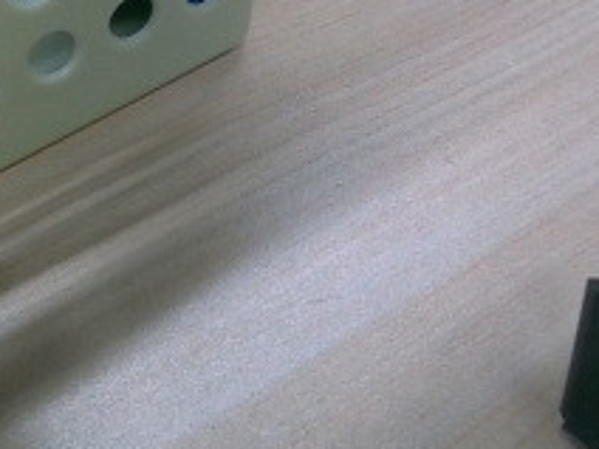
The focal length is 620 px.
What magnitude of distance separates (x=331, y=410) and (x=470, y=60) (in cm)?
8.3

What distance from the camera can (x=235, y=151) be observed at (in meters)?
0.120

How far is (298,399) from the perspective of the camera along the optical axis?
97mm

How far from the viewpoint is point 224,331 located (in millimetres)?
101

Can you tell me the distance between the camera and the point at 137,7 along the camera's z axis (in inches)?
4.18

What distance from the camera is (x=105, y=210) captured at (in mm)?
110

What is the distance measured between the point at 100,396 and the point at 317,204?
0.052m

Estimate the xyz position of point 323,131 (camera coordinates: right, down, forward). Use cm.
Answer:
(0.4, -1.8, 12.5)

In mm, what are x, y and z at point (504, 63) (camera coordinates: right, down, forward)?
(43, -34, 139)

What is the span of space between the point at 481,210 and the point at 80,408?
3.14 inches

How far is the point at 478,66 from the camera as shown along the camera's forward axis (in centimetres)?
13.8

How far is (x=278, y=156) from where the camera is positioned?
0.120 meters

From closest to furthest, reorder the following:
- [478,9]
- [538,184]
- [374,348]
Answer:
[374,348] < [538,184] < [478,9]

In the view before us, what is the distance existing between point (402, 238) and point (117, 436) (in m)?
0.060

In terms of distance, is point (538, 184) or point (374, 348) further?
point (538, 184)

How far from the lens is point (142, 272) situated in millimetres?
105

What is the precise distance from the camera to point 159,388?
0.095 metres

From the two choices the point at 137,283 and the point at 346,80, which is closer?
the point at 137,283

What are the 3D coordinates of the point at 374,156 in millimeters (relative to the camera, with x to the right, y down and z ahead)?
(14, -13, 123)

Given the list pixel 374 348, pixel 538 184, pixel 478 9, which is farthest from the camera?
pixel 478 9

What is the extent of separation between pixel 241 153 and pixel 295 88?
20 mm

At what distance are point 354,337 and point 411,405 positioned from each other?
1.4cm

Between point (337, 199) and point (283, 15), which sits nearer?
point (337, 199)
